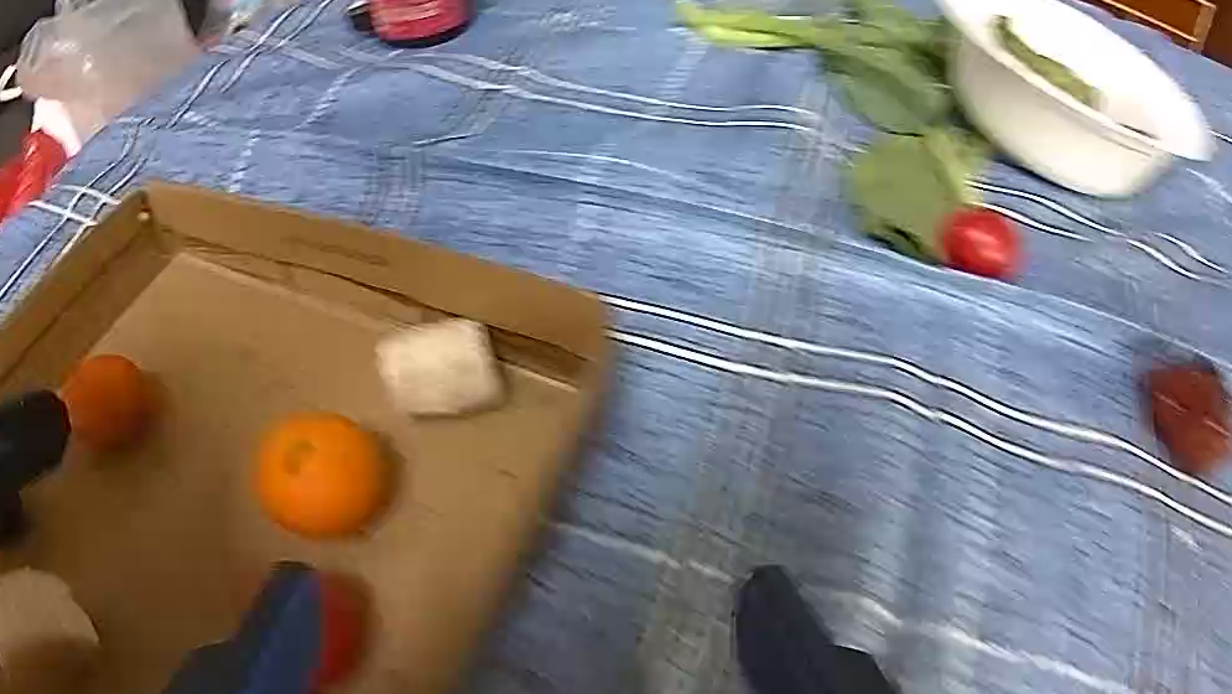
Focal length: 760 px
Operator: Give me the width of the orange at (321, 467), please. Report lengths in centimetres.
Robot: about 3.8 cm
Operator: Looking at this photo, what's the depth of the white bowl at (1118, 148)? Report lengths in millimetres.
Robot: about 239 mm
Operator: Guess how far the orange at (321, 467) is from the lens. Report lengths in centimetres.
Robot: about 19.4 cm
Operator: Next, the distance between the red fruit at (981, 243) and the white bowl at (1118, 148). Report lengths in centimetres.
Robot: about 9.8 cm
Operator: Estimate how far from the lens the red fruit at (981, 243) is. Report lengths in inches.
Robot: about 9.3 in
